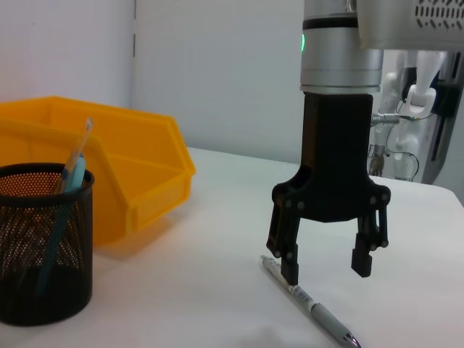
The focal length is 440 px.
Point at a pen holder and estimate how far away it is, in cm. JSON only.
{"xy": [32, 212], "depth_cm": 30.3}
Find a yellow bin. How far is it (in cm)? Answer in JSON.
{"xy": [138, 159], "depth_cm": 54.2}
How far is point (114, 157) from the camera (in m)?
0.552
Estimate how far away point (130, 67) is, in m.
0.871
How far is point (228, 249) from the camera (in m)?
0.473
